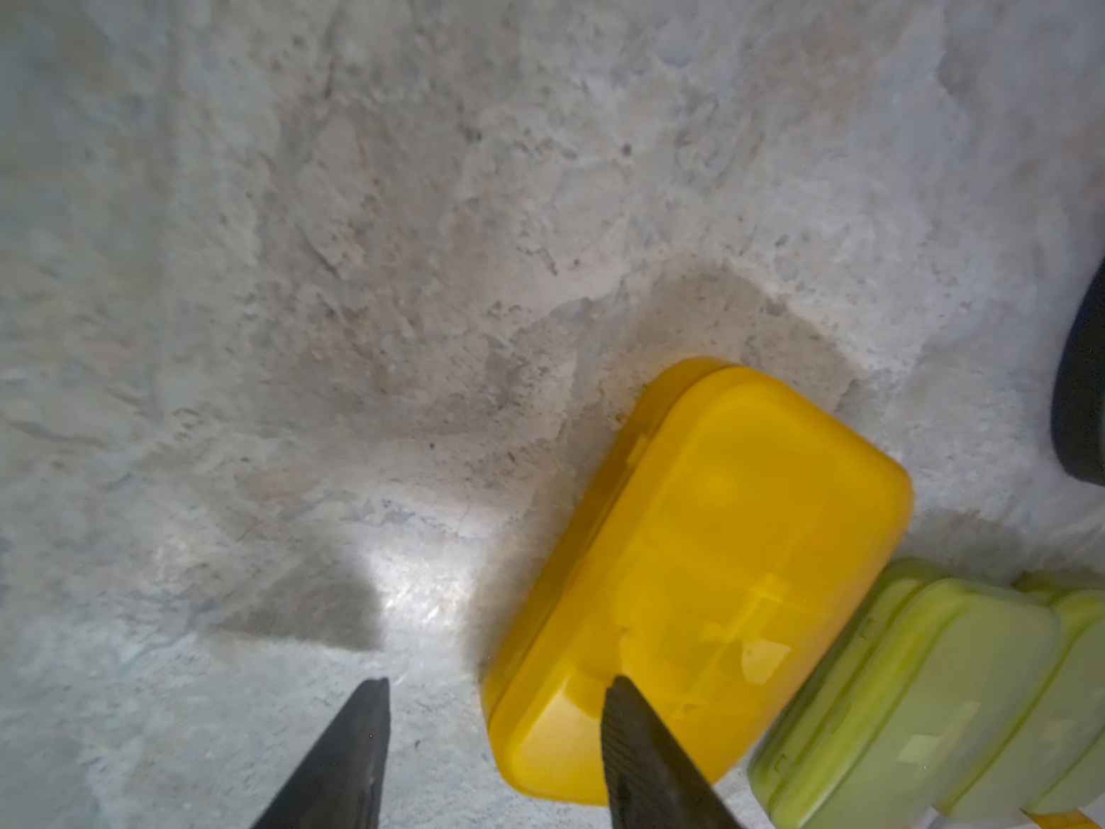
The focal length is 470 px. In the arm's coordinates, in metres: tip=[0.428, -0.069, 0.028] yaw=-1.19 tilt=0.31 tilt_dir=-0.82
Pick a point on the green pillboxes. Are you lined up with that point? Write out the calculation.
Green pillboxes: at (925, 685)
Where the gripper would land: (495, 689)
Gap right in the image ≈ 0.124 m
Gap up in the image ≈ -0.031 m
Image right, in the arm's axes = (cos(yaw), sin(yaw)) = (cos(-1.19), sin(-1.19)) = (0.372, -0.928)
Image up, in the arm's axes = (-sin(yaw), cos(yaw)) = (0.928, 0.372)
Move = gap right × image right + gap up × image up = 0.124 × (0.372, -0.928) + (-0.031) × (0.928, 0.372) = (0.017, -0.127) m
New position = tip + move = (0.428, -0.069) + (0.017, -0.127) = (0.445, -0.196) m
Distance to move = √(0.017² + (-0.127)²) = 0.128 m
Lined up (within 0.02 m)? 0.128 ≥ 0.02, so no
